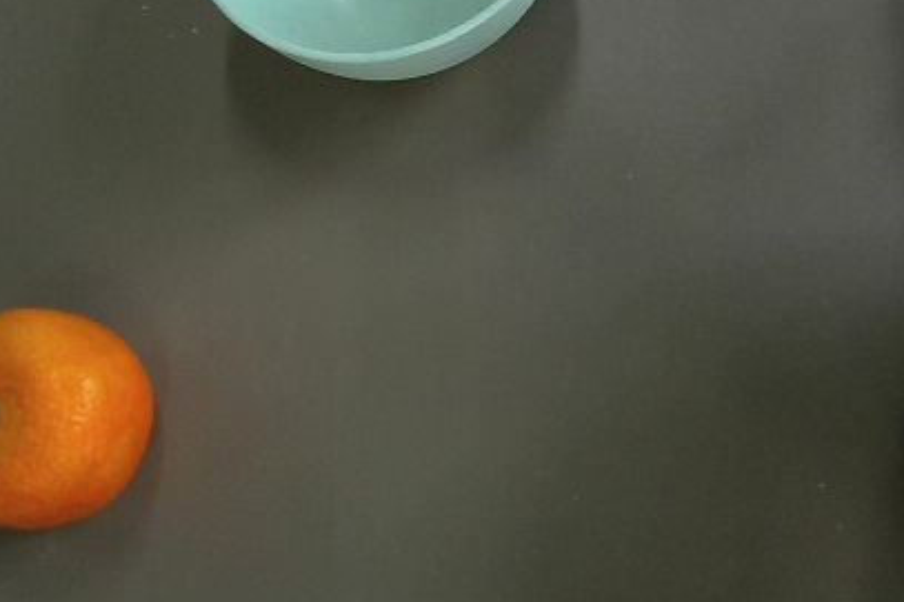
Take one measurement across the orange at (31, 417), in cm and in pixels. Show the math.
Real span: about 6.8 cm
Endpoints: (31, 309), (31, 527)
Span in the image = 527 - 309 = 218 px
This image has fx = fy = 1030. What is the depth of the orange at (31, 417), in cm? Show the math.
Distance from the camera = focal length * real span / span in the image = 1030 * 6.8 / 218 = 32.1 cm
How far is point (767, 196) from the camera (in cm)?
35.1
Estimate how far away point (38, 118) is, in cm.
40.5
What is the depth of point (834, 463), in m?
0.32
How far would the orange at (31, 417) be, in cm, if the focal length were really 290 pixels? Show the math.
Distance from the camera = focal length * real span / span in the image = 290 * 6.8 / 218 = 9.0 cm
